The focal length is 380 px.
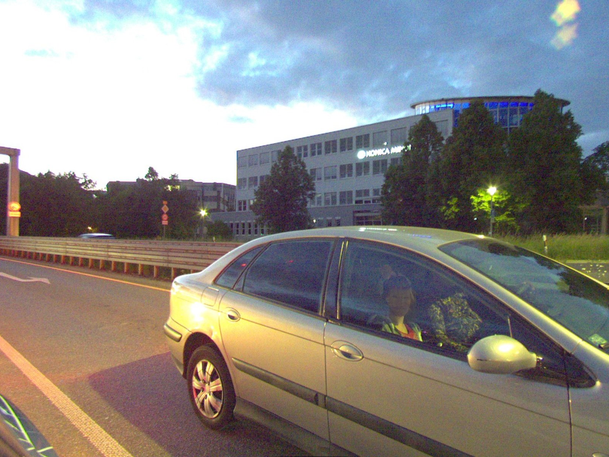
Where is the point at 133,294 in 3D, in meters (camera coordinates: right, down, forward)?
(-4.00, 1.50, 9.05)

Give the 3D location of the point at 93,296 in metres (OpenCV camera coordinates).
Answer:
(-4.86, 1.51, 8.91)

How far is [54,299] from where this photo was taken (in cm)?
849

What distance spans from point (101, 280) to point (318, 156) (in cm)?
5337

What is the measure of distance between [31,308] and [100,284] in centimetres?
321

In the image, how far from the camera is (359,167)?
5145 cm

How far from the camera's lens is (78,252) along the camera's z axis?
15.4 metres

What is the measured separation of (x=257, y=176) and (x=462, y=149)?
39.8m

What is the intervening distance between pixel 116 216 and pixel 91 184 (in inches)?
321

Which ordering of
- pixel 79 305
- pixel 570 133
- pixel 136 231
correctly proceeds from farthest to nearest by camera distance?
pixel 136 231 → pixel 570 133 → pixel 79 305

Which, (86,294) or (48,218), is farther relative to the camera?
(48,218)

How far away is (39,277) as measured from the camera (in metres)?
12.5

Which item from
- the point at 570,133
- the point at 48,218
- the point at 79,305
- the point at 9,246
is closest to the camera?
the point at 79,305

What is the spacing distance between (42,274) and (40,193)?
44.4m

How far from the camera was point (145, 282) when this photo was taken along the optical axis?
35.9 feet

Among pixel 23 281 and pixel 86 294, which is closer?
pixel 86 294

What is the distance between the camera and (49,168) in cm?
5657

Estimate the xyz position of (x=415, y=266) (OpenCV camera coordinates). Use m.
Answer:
(0.84, 0.28, 2.84)

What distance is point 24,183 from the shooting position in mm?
54134

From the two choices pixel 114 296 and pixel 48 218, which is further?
pixel 48 218

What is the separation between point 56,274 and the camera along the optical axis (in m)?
13.5

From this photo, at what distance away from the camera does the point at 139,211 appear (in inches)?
2457

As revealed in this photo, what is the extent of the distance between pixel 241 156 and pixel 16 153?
4132 centimetres
